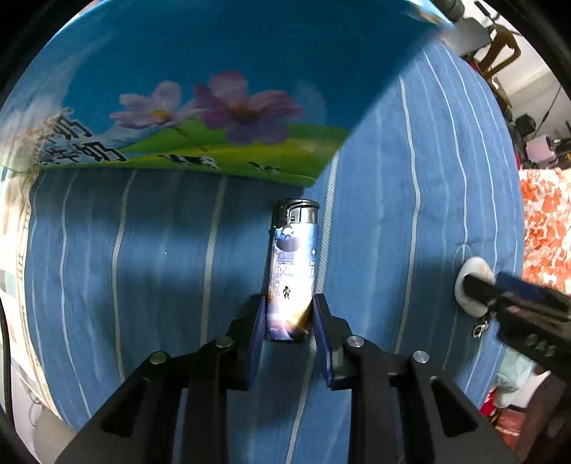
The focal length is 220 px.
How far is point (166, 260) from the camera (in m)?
0.131
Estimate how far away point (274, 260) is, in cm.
12.0
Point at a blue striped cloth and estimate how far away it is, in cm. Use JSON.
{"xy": [446, 200], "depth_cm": 16.0}
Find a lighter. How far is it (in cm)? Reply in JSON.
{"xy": [293, 271], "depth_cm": 11.6}
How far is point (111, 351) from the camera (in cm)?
11.9
